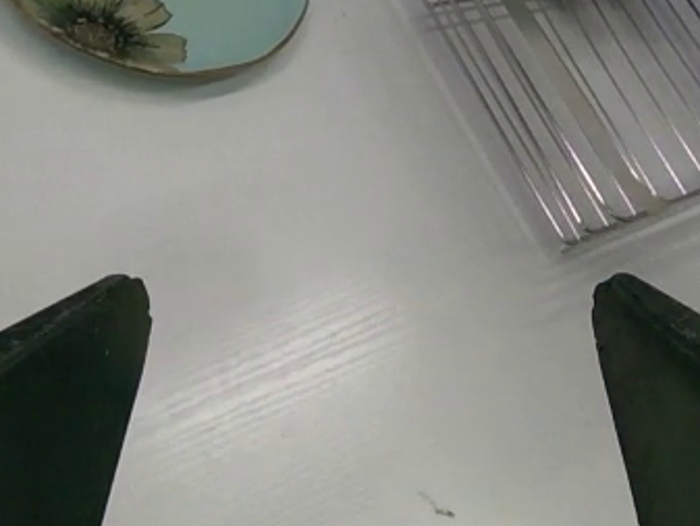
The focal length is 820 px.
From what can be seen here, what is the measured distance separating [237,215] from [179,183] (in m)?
0.036

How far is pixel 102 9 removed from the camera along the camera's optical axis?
1.549 ft

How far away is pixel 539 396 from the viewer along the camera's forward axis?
481 millimetres

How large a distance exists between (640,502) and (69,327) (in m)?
0.089

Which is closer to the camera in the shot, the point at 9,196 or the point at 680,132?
the point at 9,196

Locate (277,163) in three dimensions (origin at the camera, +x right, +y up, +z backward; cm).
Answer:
(-4.2, 5.9, -48.1)

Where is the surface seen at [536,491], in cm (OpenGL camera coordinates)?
(10.4, -12.6, -45.6)

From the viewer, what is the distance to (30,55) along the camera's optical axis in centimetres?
45.0

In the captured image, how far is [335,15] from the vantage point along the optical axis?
547 mm

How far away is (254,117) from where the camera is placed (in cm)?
48.8

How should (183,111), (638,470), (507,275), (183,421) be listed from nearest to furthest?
(638,470) < (183,421) < (183,111) < (507,275)

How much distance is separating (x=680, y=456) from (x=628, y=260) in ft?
1.547

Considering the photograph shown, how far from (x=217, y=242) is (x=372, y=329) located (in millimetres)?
98

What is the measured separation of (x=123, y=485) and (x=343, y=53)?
30.1 cm

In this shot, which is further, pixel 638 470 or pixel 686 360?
pixel 638 470

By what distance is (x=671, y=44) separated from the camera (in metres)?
0.680

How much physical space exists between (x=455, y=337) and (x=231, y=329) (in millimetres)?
132

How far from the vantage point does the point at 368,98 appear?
52.7 centimetres

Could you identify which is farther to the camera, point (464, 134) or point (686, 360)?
point (464, 134)

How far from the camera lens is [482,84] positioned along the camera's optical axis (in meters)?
0.571

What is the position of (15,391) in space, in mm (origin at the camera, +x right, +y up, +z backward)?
(-41, -16, -104)

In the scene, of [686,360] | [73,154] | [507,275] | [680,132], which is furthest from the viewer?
[680,132]

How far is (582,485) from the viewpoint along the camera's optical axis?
1.533 feet
